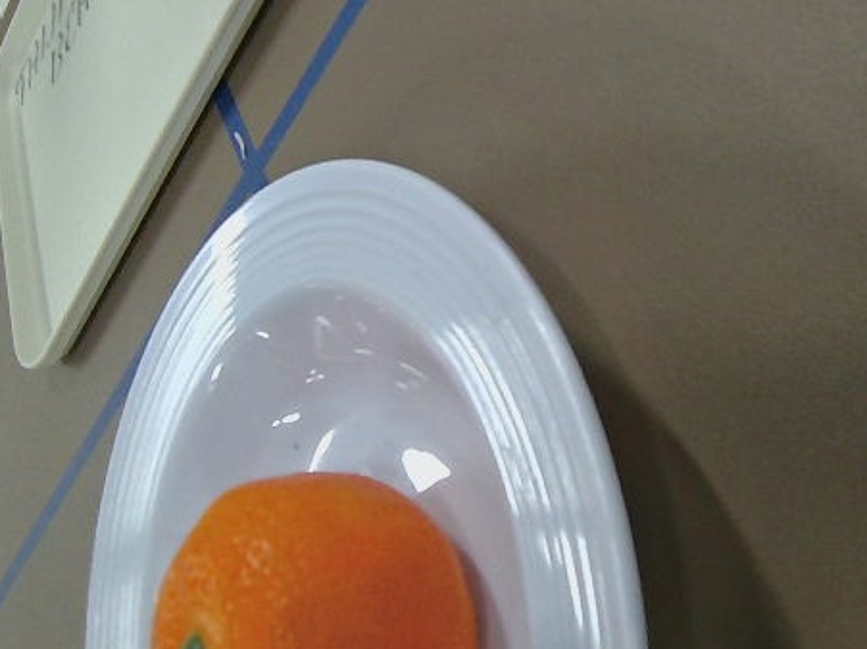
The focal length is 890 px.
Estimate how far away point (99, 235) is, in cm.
41.7
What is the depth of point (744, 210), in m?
0.176
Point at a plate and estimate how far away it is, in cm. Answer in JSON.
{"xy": [354, 327], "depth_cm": 21.3}
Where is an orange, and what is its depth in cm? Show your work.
Position in the image: (316, 605)
Edge pixels: (160, 598), (470, 598)
Span in pixels = 470 − 160 = 310 px
Real span ≈ 6.0 cm
Distance from the camera = focal length × real span ÷ span in pixels = 890 × 6.0 ÷ 310 = 17.2 cm
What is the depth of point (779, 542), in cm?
15.9
